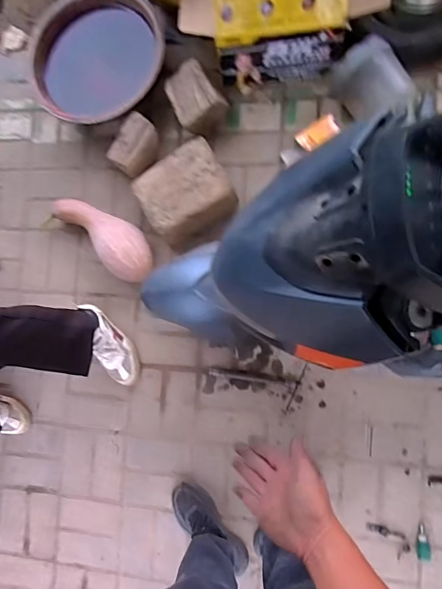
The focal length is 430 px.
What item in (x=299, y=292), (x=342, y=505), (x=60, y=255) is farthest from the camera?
(x=60, y=255)

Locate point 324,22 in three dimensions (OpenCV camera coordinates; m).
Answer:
(0.238, -0.635, 1.097)

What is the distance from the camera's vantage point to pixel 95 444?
3.934ft

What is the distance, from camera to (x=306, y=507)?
17.70 inches

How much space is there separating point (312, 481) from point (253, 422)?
742 millimetres

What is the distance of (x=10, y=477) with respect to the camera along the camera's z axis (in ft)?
3.918

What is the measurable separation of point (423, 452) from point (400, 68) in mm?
949

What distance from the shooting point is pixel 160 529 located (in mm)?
1149

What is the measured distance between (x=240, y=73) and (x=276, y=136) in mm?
195

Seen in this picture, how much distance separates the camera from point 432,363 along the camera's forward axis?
863 mm

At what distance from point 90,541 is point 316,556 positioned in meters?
0.974

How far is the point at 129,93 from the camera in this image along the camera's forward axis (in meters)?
1.243

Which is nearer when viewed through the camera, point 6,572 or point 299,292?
point 299,292

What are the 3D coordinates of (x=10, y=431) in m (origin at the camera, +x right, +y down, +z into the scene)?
(-0.622, 0.407, 1.195)

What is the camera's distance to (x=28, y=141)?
1.333 meters

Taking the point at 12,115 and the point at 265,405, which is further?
the point at 12,115

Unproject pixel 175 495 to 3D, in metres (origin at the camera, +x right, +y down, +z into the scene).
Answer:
(-0.125, 0.551, 1.129)

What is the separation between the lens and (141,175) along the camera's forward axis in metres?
1.228

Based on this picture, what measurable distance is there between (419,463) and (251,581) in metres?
0.535

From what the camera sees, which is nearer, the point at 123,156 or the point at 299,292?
the point at 299,292

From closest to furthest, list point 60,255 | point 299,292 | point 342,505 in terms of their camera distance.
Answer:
point 299,292 < point 342,505 < point 60,255

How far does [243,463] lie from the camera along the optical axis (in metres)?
0.544

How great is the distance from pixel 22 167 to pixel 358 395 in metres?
1.203
